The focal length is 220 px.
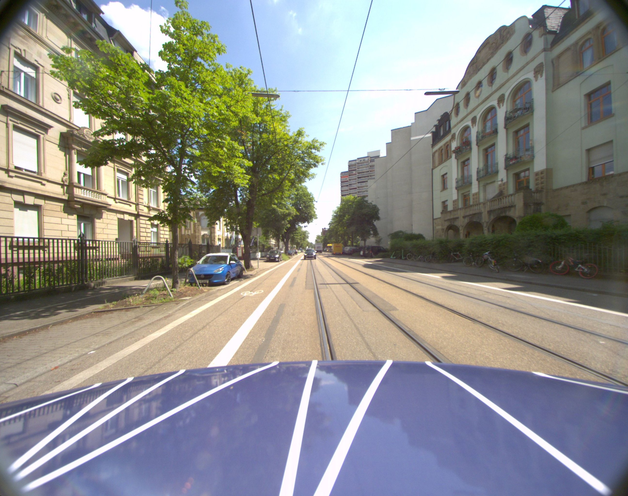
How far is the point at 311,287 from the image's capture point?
31.0ft

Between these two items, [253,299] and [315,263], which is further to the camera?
[315,263]

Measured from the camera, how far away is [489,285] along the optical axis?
9.07 metres

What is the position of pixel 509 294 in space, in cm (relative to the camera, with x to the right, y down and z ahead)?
(649, 148, 736)

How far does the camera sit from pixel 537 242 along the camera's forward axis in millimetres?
10823

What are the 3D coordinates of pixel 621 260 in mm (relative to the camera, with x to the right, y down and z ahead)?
(12426, 417, 8959)

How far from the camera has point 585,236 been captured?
33.8 feet

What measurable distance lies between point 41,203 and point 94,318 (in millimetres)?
12099

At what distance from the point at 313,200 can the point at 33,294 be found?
39026 mm

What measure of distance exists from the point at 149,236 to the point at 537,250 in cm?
2760

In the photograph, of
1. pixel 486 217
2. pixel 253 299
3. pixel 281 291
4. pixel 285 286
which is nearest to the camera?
pixel 253 299

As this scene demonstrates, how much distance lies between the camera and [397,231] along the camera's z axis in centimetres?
4147

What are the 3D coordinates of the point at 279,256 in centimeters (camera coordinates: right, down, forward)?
(-468, 75, 2891)

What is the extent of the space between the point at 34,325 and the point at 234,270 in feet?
22.3

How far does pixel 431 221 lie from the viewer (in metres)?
36.0

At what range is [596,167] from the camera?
14415 millimetres

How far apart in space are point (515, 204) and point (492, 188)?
17.1 ft

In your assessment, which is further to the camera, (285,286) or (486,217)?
(486,217)

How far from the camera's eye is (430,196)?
118 feet

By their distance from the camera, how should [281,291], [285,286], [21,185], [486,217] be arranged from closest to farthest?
[281,291]
[285,286]
[21,185]
[486,217]

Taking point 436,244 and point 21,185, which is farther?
point 436,244

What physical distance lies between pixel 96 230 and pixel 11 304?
1124 cm

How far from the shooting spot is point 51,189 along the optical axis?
12.6 meters
